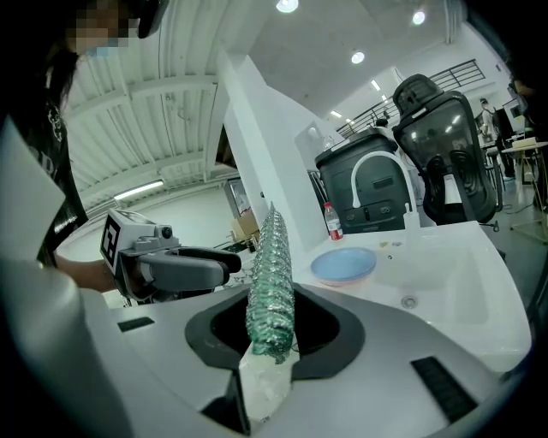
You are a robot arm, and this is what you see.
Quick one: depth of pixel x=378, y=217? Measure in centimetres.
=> 69.1 centimetres.
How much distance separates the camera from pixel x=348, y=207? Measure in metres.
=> 0.828 metres.
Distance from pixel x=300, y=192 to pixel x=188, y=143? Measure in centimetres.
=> 269.1 centimetres.
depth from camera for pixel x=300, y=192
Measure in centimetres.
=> 74.1 centimetres.
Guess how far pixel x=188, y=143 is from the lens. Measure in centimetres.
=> 207.6 centimetres.
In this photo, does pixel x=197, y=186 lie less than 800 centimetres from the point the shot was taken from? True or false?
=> True.
